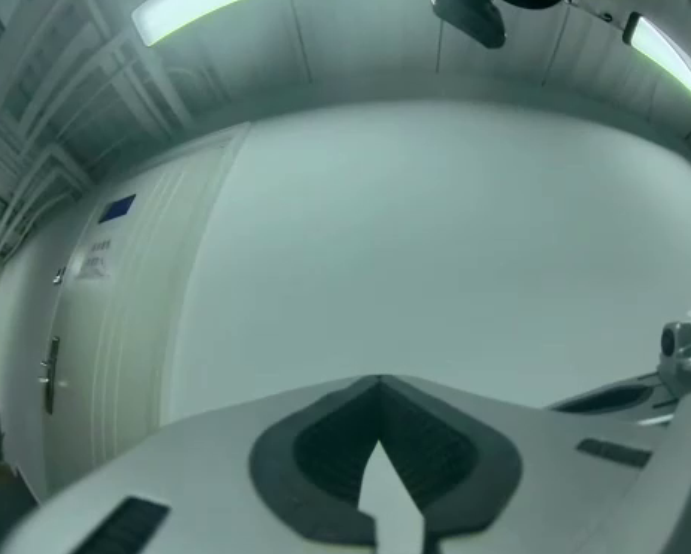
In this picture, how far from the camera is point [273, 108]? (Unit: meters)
roughly 0.851 m
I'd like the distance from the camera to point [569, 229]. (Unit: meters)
roughly 0.420 m
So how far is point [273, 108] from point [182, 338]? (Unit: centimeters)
roughly 96.6 cm
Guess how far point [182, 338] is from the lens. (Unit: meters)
roughly 0.478 m
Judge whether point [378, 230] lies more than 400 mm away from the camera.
yep
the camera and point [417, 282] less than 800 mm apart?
yep
